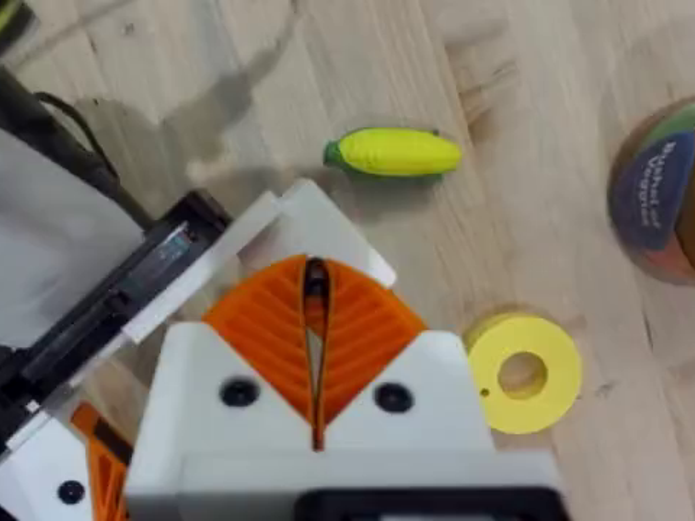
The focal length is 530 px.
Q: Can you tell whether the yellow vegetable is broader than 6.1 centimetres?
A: Nope
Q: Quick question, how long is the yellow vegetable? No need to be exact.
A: 9 centimetres
